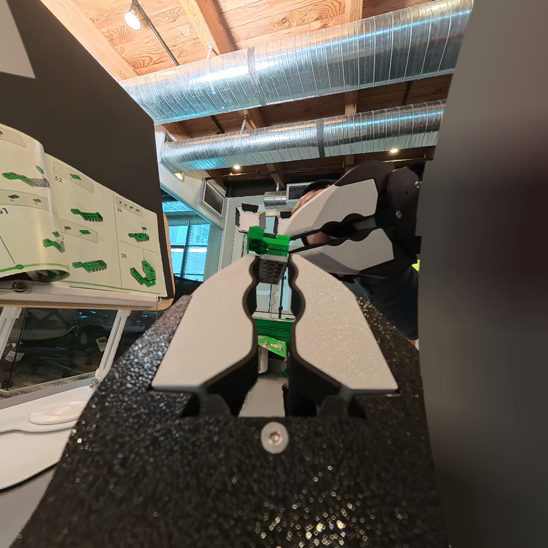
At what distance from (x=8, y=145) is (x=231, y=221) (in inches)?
191.69

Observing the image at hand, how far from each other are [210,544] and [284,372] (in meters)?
0.61

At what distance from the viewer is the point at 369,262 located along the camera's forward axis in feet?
0.56

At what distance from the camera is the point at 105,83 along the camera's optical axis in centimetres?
43.5

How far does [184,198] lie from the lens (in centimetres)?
371.3

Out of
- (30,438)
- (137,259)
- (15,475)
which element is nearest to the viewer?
(15,475)

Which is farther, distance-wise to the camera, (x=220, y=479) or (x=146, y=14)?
(x=146, y=14)

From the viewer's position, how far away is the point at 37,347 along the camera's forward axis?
7.649 feet

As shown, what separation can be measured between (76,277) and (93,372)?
10.263ft

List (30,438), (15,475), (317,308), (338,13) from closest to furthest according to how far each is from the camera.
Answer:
1. (317,308)
2. (15,475)
3. (30,438)
4. (338,13)

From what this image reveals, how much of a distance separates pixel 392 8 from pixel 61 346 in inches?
178.12

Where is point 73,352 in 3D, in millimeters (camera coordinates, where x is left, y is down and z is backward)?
(2375, 930, -2786)

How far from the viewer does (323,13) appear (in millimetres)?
2092

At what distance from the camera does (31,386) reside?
202.7cm

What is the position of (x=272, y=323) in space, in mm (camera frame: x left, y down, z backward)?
(5, 168, -811)

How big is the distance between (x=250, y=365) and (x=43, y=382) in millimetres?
3131

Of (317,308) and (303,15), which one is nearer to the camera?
(317,308)

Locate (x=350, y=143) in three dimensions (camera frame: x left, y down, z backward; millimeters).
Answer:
(-845, -1445, -2620)

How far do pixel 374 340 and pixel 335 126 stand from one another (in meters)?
3.01

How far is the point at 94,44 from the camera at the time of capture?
2.34 metres

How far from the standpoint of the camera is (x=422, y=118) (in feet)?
7.58

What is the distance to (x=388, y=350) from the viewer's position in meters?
0.07
